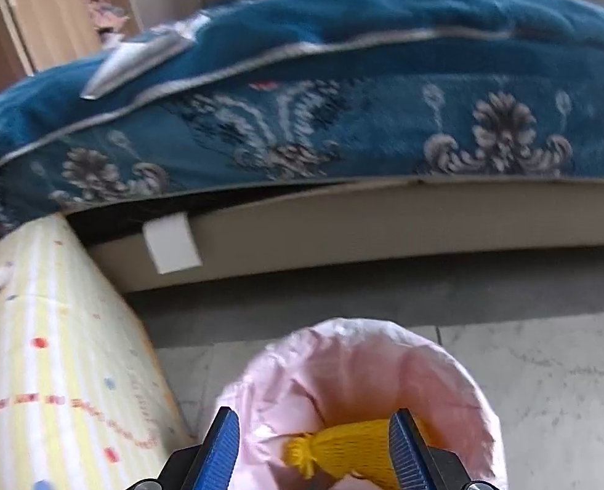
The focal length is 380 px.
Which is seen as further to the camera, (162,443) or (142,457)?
(162,443)

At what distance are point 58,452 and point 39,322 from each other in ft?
0.515

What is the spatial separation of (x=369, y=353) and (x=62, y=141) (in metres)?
0.520

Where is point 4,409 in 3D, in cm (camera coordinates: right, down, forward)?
(-23.1, 10.9, 20.3)

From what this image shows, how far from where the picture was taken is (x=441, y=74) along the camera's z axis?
40.9 centimetres

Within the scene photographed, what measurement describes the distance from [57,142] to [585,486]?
97.0 cm

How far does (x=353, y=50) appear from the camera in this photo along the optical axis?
40.1cm

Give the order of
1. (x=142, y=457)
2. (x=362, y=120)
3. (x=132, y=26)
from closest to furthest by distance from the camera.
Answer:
1. (x=142, y=457)
2. (x=362, y=120)
3. (x=132, y=26)

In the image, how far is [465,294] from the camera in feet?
2.372

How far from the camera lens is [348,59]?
41.0cm

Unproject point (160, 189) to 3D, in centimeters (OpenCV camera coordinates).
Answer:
(-21.0, -9.0, 54.2)

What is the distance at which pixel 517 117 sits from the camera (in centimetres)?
42.7

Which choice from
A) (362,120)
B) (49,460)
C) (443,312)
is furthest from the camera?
(443,312)

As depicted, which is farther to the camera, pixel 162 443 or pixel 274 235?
pixel 274 235

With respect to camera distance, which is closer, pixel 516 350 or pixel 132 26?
pixel 516 350

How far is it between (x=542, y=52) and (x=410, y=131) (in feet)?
0.700

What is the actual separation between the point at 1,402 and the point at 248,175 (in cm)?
40.8

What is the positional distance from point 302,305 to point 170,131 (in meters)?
0.453

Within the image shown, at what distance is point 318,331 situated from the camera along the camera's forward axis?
1.254 ft

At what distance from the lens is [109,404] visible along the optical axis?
306 mm

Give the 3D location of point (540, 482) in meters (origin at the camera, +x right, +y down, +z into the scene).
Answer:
(0.369, 0.340, 0.408)

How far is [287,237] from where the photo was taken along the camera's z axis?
62.6 centimetres

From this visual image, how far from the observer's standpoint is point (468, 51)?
38.4cm
